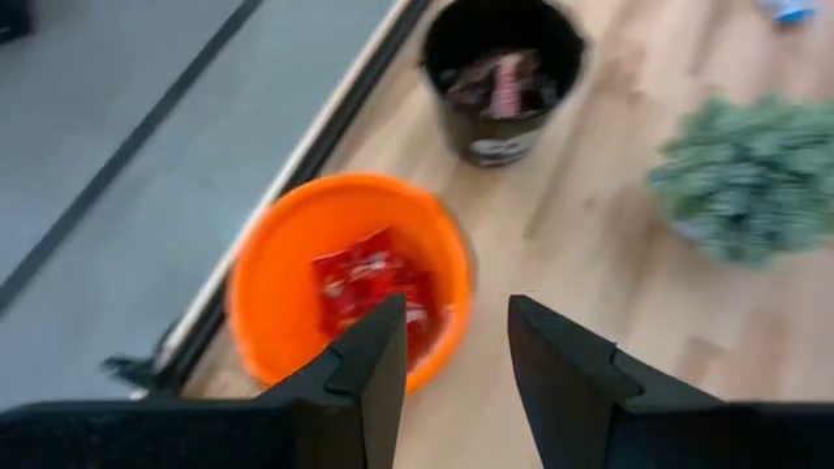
Prompt: By how much, and which way, is the orange bucket located at column 348, row 282 off to the side of the gripper?
a) 7.4 centimetres to the left
b) 7.4 centimetres to the right
Response: a

Prompt: Tool tip moves 40 centimetres along its heading. Still short of the orange bucket located at column 348, row 282 afterwards?
a) No
b) Yes
Response: a

